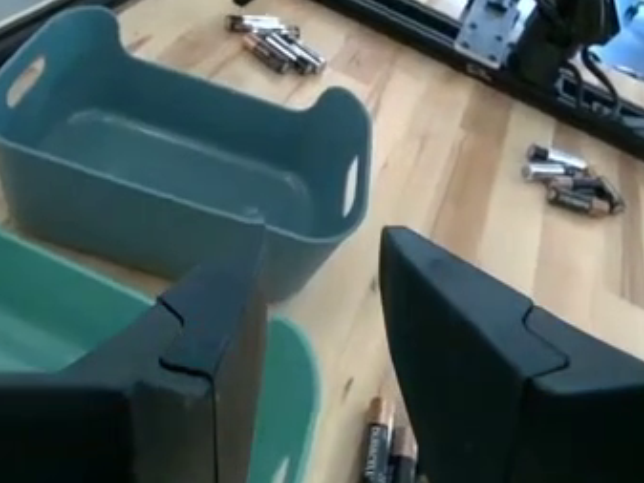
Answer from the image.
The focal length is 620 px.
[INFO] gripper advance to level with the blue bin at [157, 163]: 292 millimeters
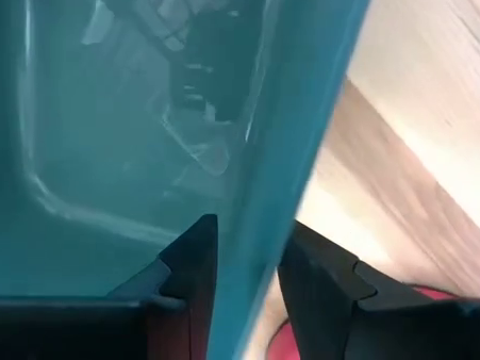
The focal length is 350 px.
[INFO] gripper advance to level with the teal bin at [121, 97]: 68 millimeters
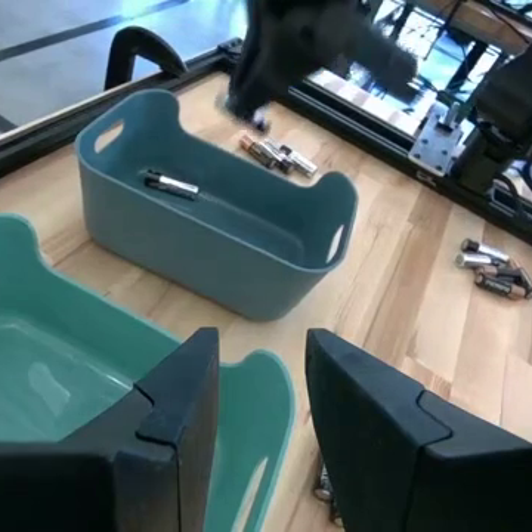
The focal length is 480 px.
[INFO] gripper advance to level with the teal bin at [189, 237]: 214 millimeters
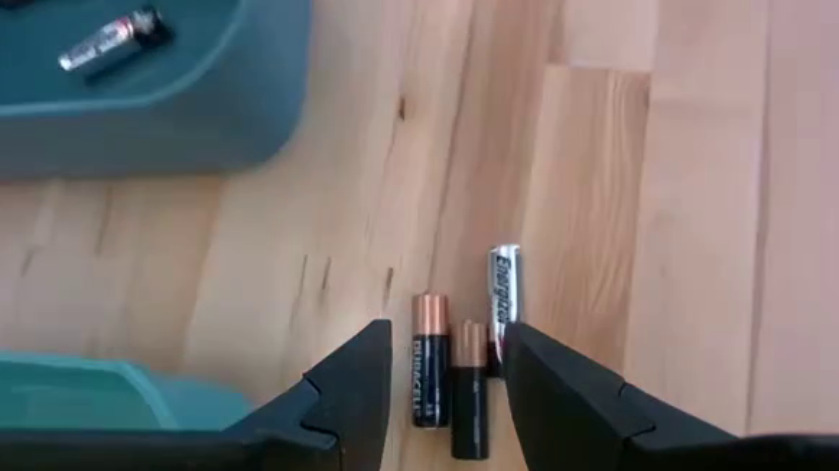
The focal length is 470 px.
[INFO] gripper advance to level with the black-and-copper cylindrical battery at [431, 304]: 64 millimeters
